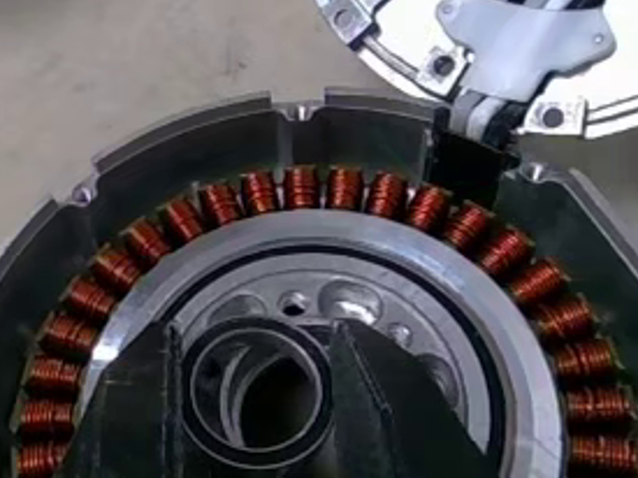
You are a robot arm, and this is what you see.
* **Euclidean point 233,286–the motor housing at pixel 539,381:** 4 centimeters
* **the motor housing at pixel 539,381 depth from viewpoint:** 11 centimeters
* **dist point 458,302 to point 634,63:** 4 centimeters
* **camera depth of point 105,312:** 11 centimeters
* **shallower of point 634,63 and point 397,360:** point 397,360
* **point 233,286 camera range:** 11 centimeters
